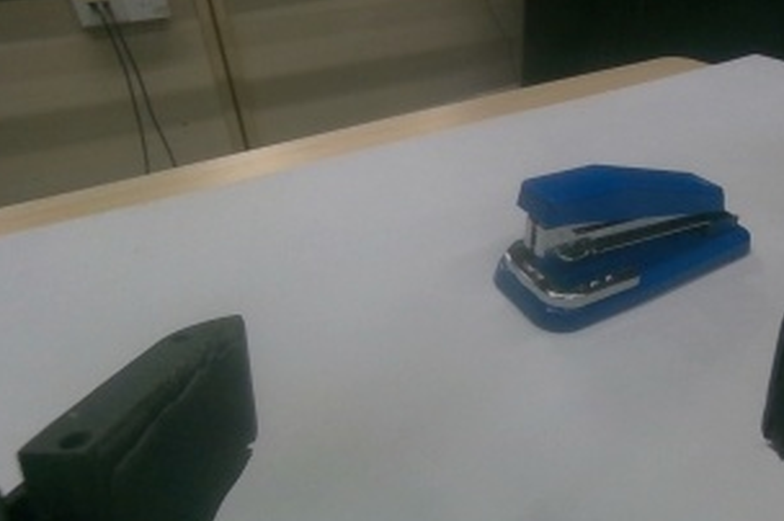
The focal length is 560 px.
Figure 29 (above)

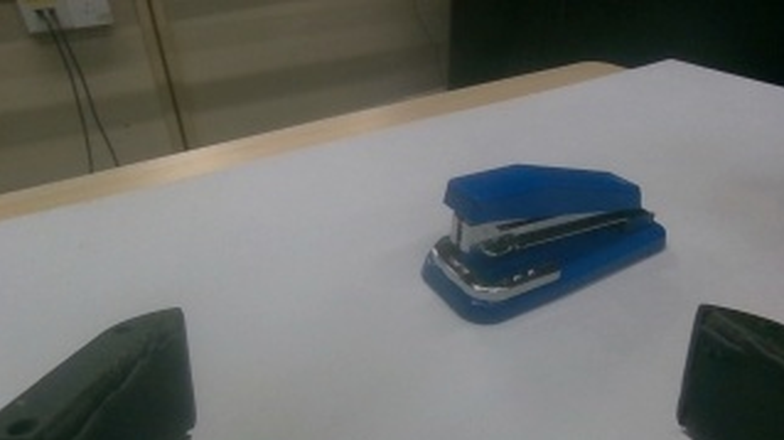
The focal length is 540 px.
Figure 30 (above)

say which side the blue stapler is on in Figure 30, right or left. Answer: Right.
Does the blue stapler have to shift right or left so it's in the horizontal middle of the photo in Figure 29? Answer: Left.
